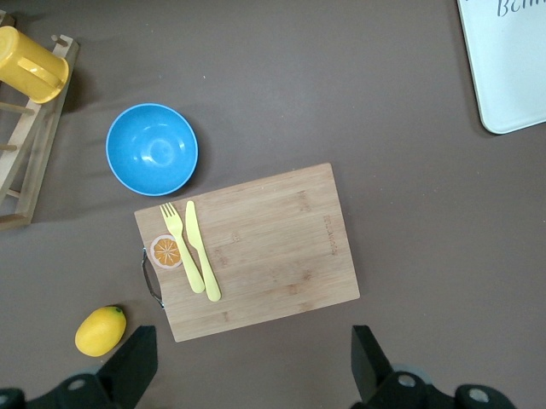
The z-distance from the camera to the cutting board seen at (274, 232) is 54.4cm.
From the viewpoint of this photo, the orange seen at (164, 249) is 54.0cm away.
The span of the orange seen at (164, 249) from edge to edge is 4.8cm.
